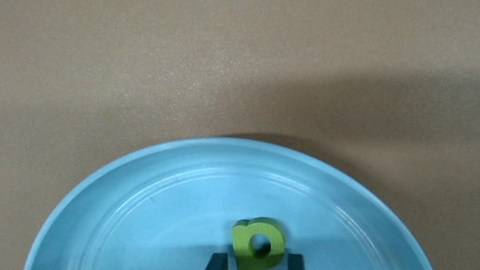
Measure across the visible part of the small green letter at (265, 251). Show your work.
Real span ≈ 2.3 cm
Opposite edges: (235, 256), (283, 249)
Apparent span = sqrt((283 - 235)^2 + (256 - 249)^2) = 49 px
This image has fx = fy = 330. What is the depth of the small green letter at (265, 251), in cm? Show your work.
Distance = focal length * real span / apparent span = 330 * 2.3 / 49 = 15.5 cm
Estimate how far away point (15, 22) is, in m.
0.16
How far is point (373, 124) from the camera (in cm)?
15.4
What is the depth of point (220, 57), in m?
0.15
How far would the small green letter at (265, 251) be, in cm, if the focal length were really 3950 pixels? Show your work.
Distance = focal length * real span / apparent span = 3950 * 2.3 / 49 = 185.4 cm
